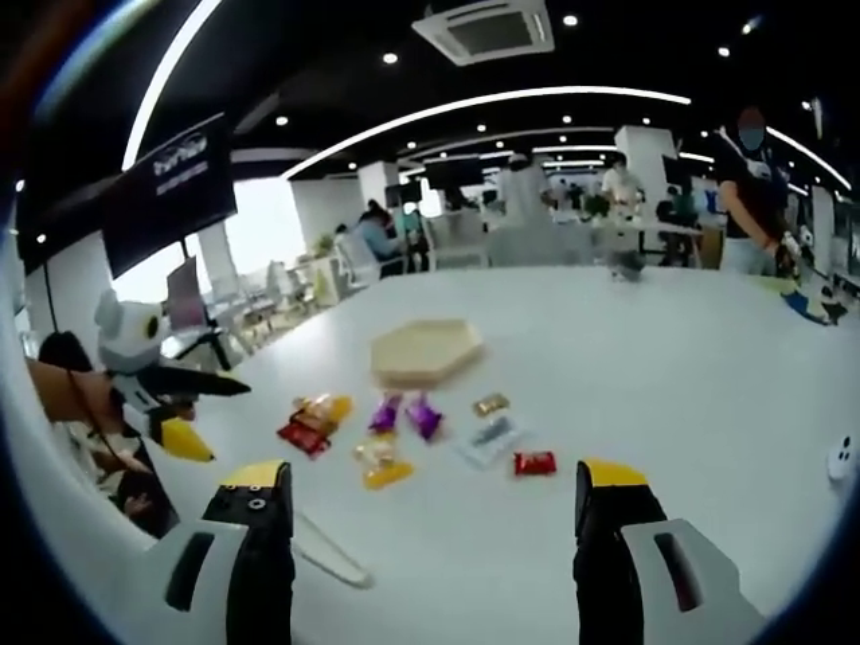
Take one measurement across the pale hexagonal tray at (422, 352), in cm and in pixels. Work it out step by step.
Real size ≈ 19.8 cm
Edge pixels: (371, 355), (481, 351)
Size in pixels = √((481 − 371)² + (355 − 351)²) = 110 px
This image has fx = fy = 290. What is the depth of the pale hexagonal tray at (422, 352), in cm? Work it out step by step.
Distance = focal length × real size ÷ size in pixels = 290 × 19.8 ÷ 110 = 52.2 cm
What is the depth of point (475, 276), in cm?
104.1
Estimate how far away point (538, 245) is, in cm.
115.5
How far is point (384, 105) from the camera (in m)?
3.17
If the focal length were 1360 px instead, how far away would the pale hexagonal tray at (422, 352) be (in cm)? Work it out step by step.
Distance = focal length × real size ÷ size in pixels = 1360 × 19.8 ÷ 110 = 244.8 cm
